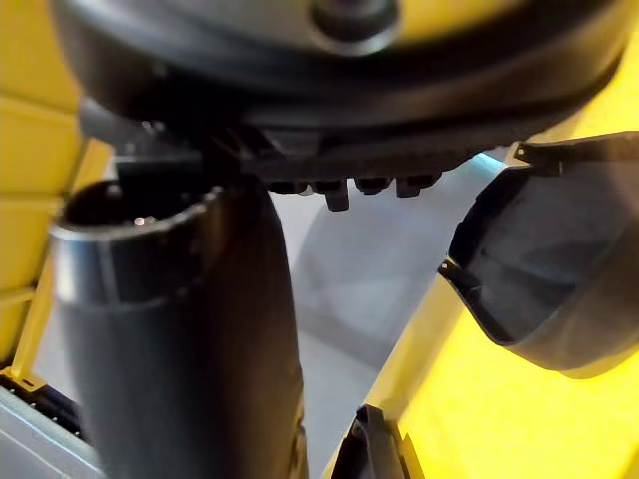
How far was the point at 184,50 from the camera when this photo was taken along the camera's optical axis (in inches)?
1.67

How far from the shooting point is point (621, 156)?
155mm

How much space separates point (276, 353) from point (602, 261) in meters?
0.147

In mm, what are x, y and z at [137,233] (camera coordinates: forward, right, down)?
(38, -24, -2)

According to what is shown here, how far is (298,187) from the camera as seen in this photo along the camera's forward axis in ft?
0.335

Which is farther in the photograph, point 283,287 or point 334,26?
point 283,287

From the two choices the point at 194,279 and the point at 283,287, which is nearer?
the point at 194,279

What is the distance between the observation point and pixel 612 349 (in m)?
0.127

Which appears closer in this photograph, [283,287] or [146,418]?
[146,418]

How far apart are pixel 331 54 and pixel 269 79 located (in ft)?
0.033

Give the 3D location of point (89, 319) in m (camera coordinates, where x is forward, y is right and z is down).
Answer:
(0.038, -0.031, 0.009)

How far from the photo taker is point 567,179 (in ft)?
0.654

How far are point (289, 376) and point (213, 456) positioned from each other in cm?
2.3

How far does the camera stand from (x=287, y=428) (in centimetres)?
6.8

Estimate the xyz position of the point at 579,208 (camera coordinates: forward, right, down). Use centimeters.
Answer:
(17.7, 14.9, -2.4)

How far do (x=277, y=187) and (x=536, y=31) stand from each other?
0.081 m

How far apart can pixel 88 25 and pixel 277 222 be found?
0.144 ft

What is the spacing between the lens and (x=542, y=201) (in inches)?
8.71

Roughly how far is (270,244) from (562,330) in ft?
0.489

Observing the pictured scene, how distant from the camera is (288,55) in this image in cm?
4.3

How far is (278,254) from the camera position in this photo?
64 mm
